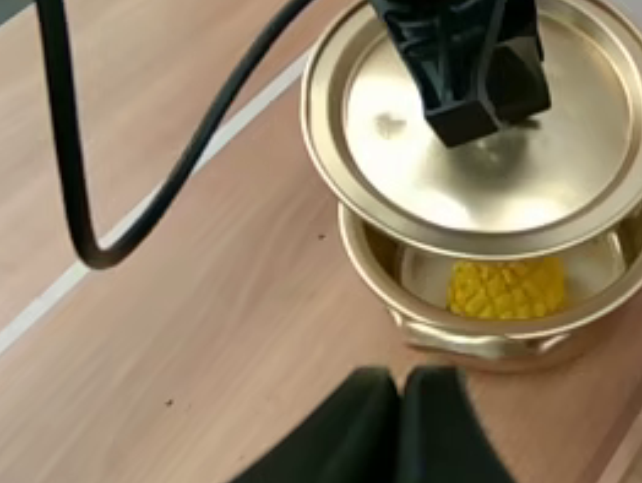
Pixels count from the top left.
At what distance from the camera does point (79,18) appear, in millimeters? 724 mm
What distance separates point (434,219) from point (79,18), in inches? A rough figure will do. 16 in
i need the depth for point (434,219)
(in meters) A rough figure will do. 0.40 m
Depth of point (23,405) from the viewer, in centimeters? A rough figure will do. 53 cm
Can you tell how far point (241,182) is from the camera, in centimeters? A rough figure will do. 60 cm
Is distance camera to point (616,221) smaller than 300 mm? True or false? False
